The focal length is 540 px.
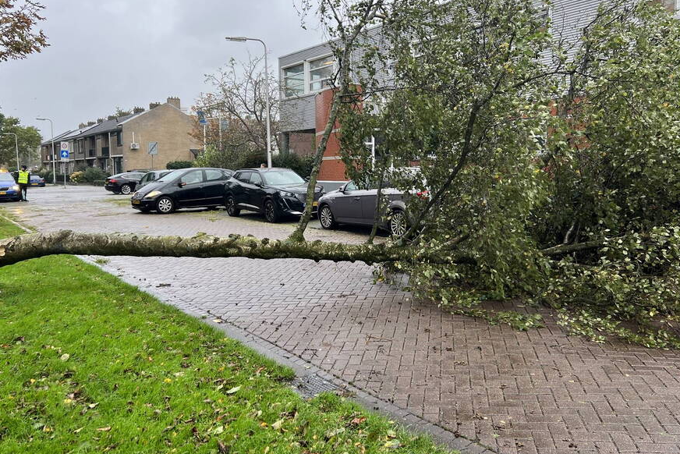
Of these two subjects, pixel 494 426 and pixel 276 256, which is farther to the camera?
pixel 276 256

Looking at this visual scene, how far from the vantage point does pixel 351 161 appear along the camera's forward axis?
6.86m

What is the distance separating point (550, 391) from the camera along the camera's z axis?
3.91 meters

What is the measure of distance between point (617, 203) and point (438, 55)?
8.58 ft

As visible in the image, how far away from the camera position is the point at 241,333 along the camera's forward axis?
5.31 meters

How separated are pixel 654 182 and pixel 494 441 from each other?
12.3 feet

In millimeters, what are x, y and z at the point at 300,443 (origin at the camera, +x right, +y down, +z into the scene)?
(-227, 1251, 3154)

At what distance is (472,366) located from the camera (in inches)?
174

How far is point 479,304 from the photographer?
624 cm

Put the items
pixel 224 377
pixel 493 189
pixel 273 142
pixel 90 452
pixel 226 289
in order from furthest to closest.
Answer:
pixel 273 142
pixel 226 289
pixel 493 189
pixel 224 377
pixel 90 452

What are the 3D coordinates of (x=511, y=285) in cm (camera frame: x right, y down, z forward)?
(189, 65, 591)

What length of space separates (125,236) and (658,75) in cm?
601

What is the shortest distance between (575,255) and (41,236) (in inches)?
238

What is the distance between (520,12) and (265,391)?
4710 millimetres

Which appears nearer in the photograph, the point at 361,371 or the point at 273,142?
the point at 361,371

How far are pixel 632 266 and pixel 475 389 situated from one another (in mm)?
2209

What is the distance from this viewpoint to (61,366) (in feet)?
13.7

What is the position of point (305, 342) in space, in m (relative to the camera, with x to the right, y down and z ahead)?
(-0.32, 1.07, 5.06)

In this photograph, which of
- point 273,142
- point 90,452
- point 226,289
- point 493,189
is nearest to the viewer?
point 90,452

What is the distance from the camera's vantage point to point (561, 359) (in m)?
4.54

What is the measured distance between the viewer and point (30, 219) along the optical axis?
1718 centimetres

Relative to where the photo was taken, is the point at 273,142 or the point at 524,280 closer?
the point at 524,280

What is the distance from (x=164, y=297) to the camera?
6756mm
